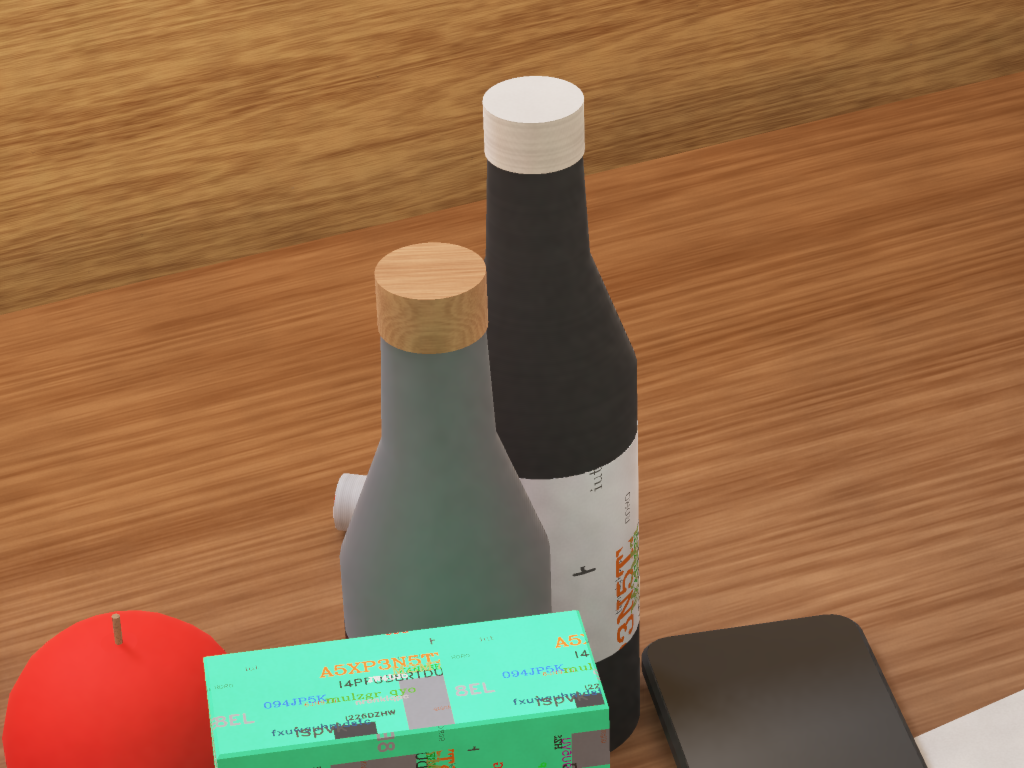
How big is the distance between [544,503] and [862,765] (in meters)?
0.140

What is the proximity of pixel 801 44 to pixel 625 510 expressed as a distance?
484 mm

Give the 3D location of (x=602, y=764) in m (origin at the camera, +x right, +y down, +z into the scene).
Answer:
(0.022, 0.092, 0.736)

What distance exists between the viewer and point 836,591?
1080 millimetres

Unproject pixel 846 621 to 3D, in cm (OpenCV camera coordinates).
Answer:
(11.5, 8.2, 105.0)

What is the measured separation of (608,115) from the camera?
1.373m

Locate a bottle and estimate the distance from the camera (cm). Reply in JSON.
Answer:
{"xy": [439, 466], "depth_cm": 83.5}

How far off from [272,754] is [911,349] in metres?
0.549

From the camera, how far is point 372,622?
0.856 m

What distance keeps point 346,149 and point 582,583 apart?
0.408 meters

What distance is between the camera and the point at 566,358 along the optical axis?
926mm

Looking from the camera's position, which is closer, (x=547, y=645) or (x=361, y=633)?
(x=547, y=645)

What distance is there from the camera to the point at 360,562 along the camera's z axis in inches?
33.63

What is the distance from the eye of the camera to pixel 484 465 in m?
0.841

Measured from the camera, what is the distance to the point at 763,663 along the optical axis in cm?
103.1

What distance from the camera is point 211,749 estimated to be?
0.939m

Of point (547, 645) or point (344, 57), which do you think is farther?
point (344, 57)

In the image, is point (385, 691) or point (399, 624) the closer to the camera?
point (385, 691)
